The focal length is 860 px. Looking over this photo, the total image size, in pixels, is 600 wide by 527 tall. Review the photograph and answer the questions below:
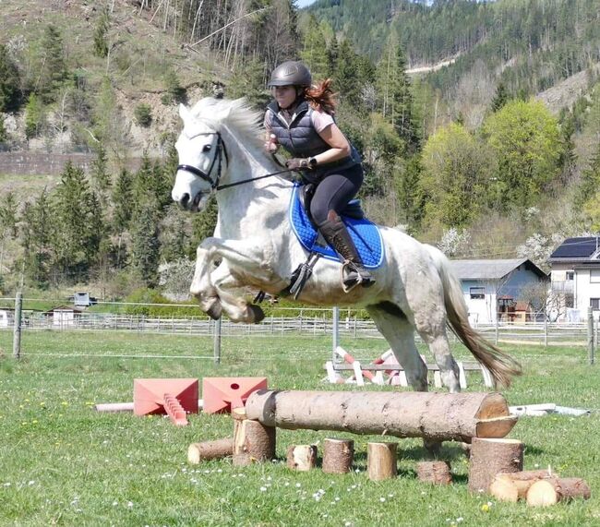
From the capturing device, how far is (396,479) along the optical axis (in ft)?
21.0

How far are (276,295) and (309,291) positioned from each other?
0.32 m

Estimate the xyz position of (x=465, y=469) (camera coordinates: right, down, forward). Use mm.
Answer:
(1384, 1720, 7199)

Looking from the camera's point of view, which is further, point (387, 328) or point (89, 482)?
point (387, 328)

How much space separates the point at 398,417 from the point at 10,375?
38.3ft

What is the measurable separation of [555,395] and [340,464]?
7.84 meters

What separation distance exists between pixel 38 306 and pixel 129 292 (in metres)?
11.2

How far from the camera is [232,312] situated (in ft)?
23.5

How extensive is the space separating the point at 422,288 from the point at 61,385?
26.0ft

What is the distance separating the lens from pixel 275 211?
753 cm

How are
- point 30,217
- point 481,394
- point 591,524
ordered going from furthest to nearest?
point 30,217, point 481,394, point 591,524

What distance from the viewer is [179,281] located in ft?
213

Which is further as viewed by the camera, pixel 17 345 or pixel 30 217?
pixel 30 217

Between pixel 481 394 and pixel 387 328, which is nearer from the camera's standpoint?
pixel 481 394

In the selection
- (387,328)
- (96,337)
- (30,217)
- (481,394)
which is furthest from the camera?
(30,217)

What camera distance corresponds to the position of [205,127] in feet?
24.5

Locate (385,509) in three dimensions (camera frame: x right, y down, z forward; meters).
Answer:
(0.54, 1.57, 5.50)

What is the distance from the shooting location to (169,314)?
46031mm

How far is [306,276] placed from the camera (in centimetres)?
750

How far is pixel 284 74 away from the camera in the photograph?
7.61 metres

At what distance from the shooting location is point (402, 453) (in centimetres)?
796

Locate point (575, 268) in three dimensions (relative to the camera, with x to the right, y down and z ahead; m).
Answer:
(20.79, 0.35, 65.00)

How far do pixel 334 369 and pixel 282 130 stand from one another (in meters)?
8.85
